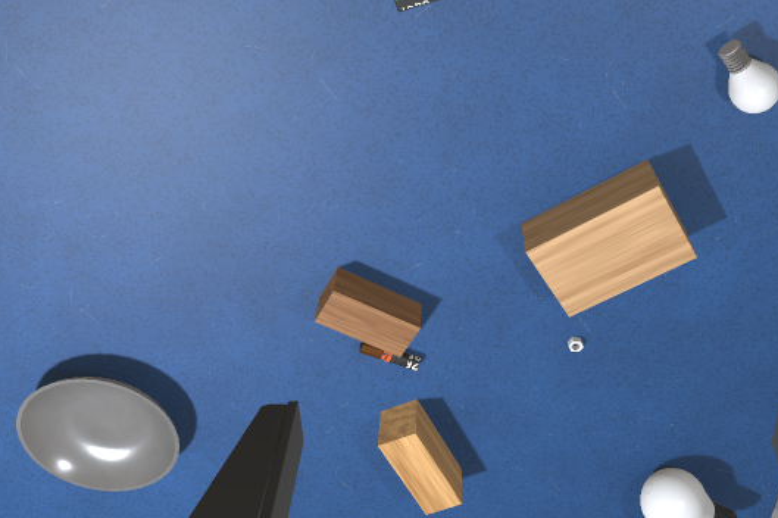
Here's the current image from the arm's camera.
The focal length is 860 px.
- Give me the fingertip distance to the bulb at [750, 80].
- 426 millimetres.
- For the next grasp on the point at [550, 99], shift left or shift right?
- Right.
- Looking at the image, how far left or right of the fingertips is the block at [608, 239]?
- 79 millimetres right.
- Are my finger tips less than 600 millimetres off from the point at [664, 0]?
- Yes.
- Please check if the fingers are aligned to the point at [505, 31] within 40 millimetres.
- No.
